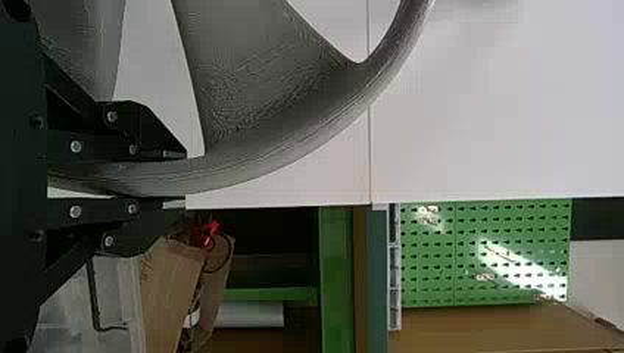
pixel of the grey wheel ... (293, 133)
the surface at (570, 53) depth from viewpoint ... 41 cm
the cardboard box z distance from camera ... 75 cm
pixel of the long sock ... Not in frame
